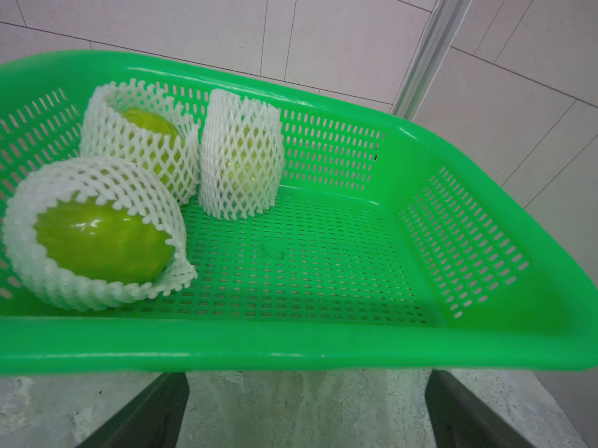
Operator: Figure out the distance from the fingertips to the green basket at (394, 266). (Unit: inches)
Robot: 7.2
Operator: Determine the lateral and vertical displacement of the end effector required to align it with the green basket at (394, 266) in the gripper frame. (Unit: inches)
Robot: 3.5 right and 2.0 down
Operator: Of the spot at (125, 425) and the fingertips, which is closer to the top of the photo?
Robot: the fingertips
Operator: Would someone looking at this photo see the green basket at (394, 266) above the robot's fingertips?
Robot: yes
